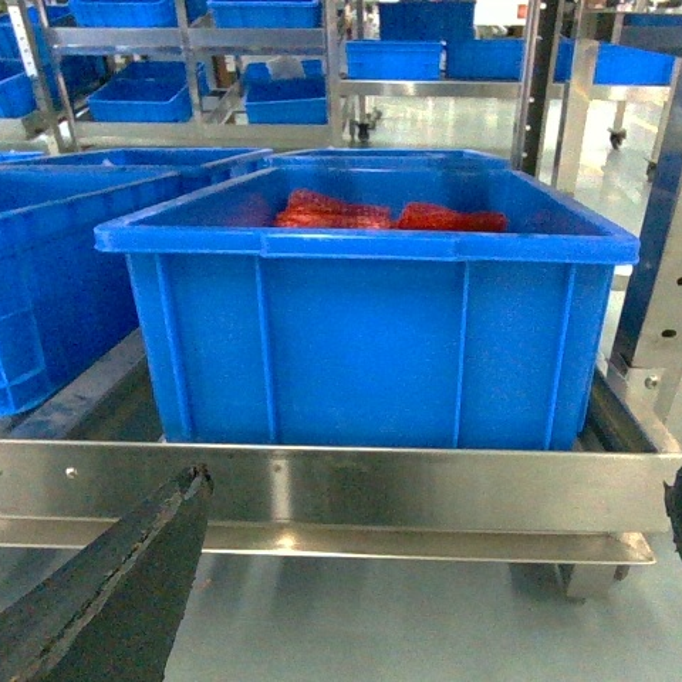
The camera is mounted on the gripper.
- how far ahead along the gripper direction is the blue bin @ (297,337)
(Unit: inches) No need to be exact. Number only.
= 10
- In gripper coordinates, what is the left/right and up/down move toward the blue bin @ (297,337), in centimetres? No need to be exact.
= left 7, down 12
